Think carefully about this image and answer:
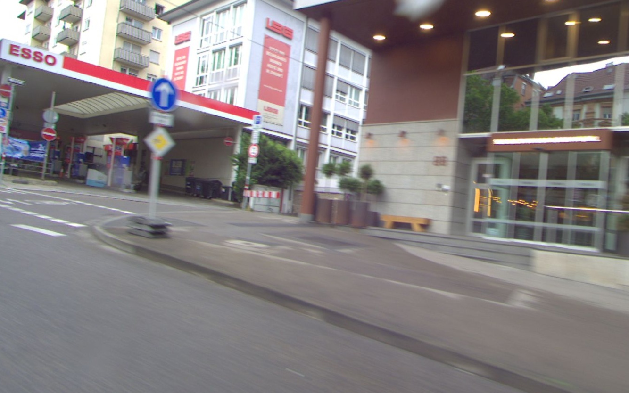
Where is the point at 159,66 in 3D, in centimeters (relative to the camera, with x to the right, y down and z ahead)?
(-1854, -1514, 5843)

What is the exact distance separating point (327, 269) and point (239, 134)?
1092 inches

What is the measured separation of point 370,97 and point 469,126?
43.0 meters

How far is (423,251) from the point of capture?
36.5 feet

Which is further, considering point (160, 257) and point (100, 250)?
point (100, 250)

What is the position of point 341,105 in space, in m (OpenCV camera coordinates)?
(2.58, -8.23, 43.59)

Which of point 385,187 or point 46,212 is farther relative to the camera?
point 385,187

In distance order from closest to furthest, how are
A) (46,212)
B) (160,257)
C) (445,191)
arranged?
(160,257) < (46,212) < (445,191)

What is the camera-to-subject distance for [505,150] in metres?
12.8

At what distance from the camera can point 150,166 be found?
150 ft

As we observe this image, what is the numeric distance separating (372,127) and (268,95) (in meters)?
22.0

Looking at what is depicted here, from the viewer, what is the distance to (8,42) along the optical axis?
2321 centimetres

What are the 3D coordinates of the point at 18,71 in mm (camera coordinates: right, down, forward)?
(-15245, -6253, 25914)

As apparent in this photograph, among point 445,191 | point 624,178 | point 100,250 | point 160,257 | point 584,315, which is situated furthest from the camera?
point 445,191

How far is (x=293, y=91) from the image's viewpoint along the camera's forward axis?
39377mm

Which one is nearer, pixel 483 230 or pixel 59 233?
pixel 59 233

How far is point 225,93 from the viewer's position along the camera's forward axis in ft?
124

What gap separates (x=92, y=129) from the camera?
1848 inches

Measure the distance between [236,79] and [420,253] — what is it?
96.2 ft

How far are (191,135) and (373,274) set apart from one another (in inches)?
1398

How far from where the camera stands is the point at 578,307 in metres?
6.82

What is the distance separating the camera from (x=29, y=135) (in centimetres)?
4975

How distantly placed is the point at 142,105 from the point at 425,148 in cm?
2431
